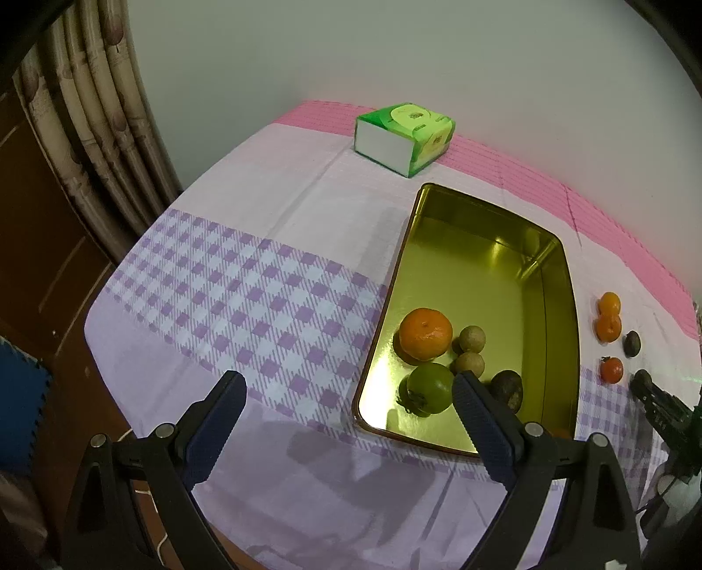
Are the camera and the point at (x=277, y=127) separated by more than 0.8 m? Return a boolean.
false
Camera-to-point at (x=253, y=368) range, in meters?
0.20 m
What's the 3D distance the point at (x=291, y=192) to the point at (x=277, y=127), in meters?
0.21 m
Need depth of the point at (x=483, y=198) from the camera. Measure in meters.
0.32 m
What depth does the camera see the point at (x=146, y=267) at, in meters?
0.24 m
If you measured straight from the point at (x=253, y=368) to the point at (x=448, y=167) with a ruler, what would you get, in meters?
0.37 m
The point at (x=291, y=192) further away than the point at (x=448, y=167)? Return a boolean.
false
From the camera, how far is the point at (x=281, y=236), in meters?
0.26 m
